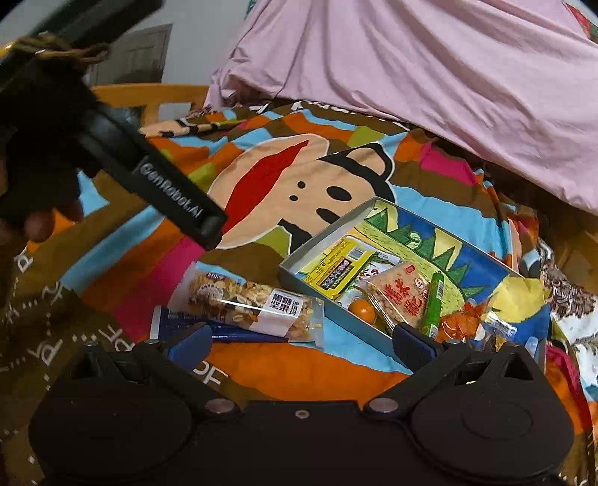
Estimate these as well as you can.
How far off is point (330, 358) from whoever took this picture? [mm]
263 millimeters.
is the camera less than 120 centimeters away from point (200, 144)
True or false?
True.
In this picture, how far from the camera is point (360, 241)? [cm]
The camera is 43.3 centimeters from point (360, 241).
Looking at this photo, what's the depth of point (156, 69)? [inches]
Depth: 42.9 inches.
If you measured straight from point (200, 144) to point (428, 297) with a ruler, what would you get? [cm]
That's roughly 49.3 centimeters.
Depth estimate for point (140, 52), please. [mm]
The depth is 1059 millimeters.
